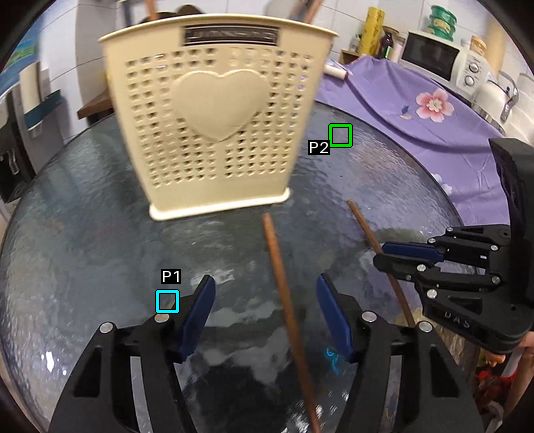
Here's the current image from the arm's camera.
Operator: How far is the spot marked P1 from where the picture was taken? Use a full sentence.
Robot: The scene depth at the spot marked P1 is 12.5 cm.
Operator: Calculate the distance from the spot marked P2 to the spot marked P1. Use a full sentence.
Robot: distance from the spot marked P2 to the spot marked P1 is roughly 36.5 cm
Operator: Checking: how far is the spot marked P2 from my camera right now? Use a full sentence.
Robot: Seen from the camera, the spot marked P2 lies at a depth of 33.4 cm.
